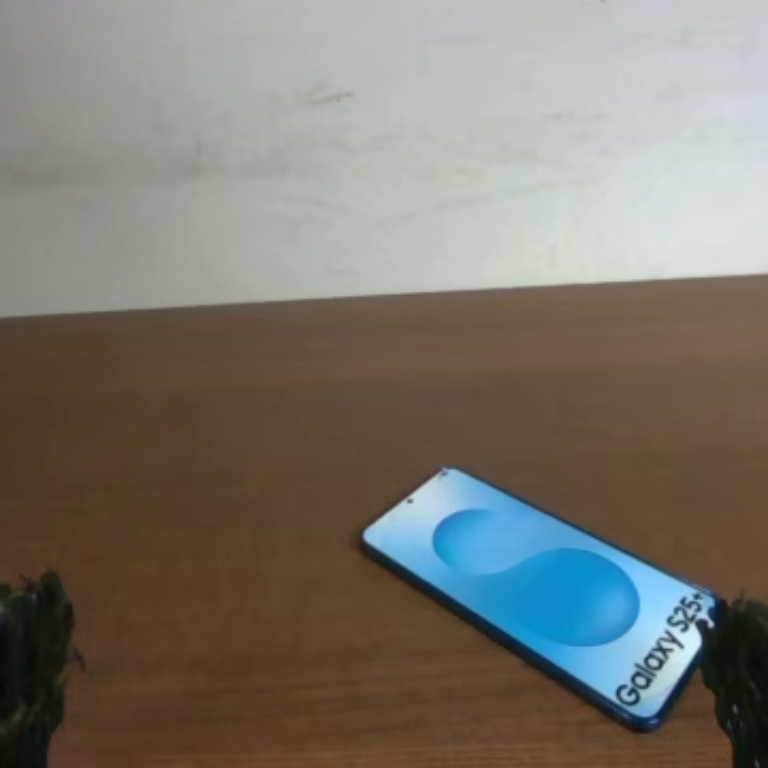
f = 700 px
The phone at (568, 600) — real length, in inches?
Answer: 6.2 in
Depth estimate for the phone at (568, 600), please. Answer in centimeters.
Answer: 30.5 cm
